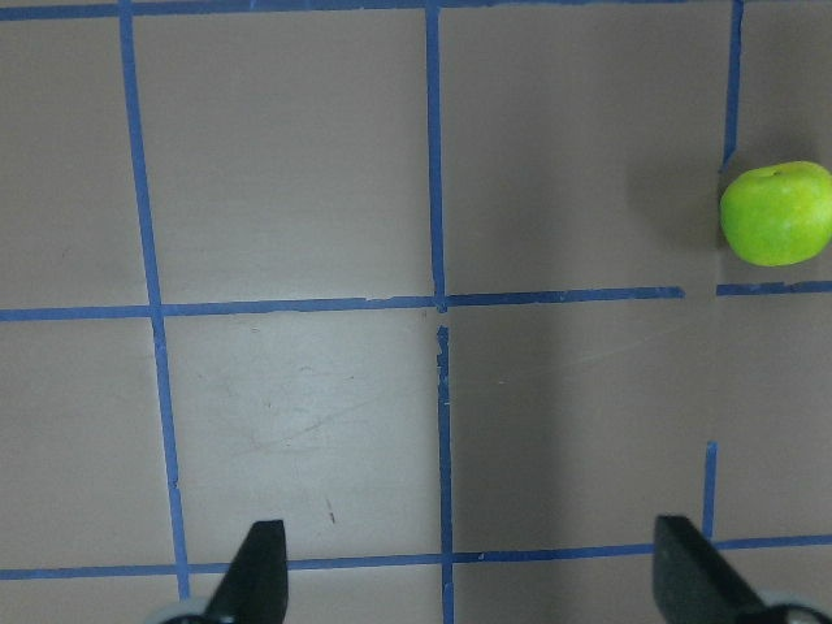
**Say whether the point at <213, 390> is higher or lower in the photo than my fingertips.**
Higher

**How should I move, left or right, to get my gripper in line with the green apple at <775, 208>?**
Right

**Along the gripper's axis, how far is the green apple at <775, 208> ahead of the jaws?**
Approximately 295mm

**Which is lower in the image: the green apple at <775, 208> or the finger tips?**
The finger tips

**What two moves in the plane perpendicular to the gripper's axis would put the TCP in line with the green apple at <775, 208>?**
246mm to the right and 102mm up

